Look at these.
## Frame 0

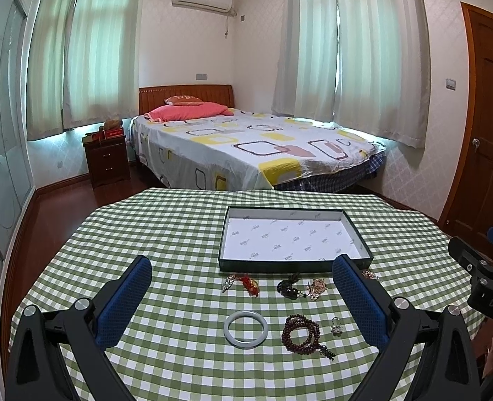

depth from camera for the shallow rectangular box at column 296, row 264 Roughly 16.0 inches from the viewpoint.
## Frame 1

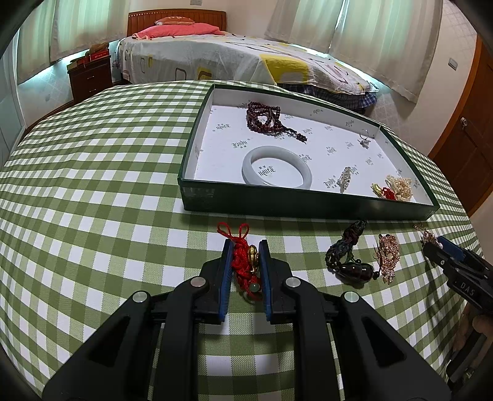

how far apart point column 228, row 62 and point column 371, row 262 Around 22.8 inches, point to point.
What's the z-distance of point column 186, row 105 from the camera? The camera is 10.4 inches from point column 186, row 105.
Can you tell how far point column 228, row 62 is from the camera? It's roughly 17.8 inches from the lens.
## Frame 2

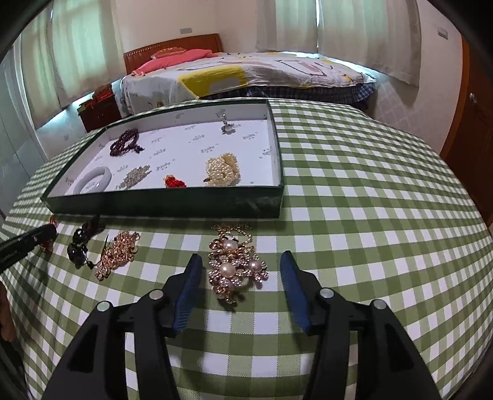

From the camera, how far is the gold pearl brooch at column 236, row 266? Depth: 4.6 inches.
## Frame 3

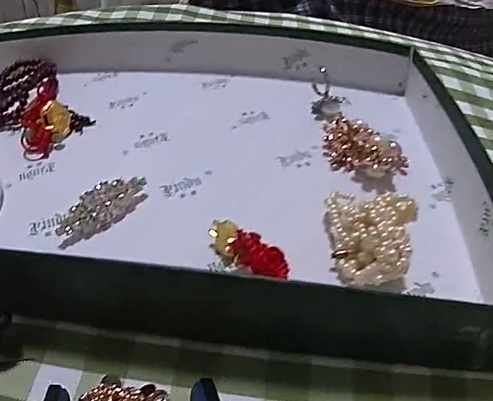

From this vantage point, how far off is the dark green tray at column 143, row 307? I'd say 5.3 inches.
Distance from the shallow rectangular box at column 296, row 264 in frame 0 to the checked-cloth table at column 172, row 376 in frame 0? roughly 11.8 inches
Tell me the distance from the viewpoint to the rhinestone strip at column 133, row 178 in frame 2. Somewhere near 7.7 inches.
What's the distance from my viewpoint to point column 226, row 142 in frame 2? Approximately 9.4 inches.
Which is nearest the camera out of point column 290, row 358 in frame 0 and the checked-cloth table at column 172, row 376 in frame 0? The checked-cloth table at column 172, row 376 in frame 0 is nearer the lens.
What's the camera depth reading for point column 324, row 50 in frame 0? Roughly 64.0 inches.
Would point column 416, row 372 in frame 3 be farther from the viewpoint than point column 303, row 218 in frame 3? No
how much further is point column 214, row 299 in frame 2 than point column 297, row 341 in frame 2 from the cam Looks like 0.9 inches.
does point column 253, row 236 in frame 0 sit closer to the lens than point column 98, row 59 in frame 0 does Yes
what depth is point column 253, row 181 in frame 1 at Point column 253, row 181 in frame 1 sits about 6.5 inches away.
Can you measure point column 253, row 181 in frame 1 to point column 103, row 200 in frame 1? About 5.5 inches.
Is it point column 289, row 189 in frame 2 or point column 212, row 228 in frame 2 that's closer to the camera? Point column 212, row 228 in frame 2 is closest.
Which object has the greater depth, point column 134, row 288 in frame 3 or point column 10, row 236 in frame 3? The more distant is point column 10, row 236 in frame 3.
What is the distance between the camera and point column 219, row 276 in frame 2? Depth: 4.3 inches.
